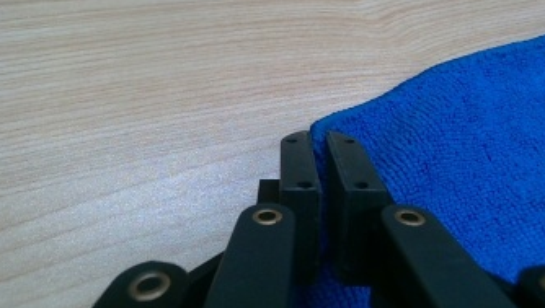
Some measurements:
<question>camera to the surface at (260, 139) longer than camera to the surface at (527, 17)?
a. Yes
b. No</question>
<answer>b. No</answer>
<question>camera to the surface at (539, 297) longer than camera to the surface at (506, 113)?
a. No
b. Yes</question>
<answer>a. No</answer>
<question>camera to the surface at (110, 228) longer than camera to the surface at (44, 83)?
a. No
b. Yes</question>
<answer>a. No</answer>
